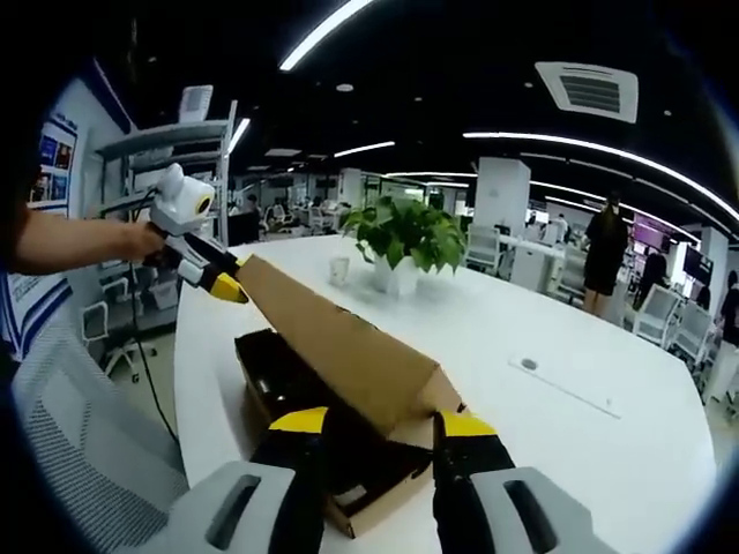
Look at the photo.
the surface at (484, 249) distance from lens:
308.1 centimetres.
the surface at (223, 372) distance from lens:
35.3 centimetres.
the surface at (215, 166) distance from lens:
254.8 centimetres.
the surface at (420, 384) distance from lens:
10.0 centimetres.
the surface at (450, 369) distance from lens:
42.7 centimetres.
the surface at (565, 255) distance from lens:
234.2 centimetres.
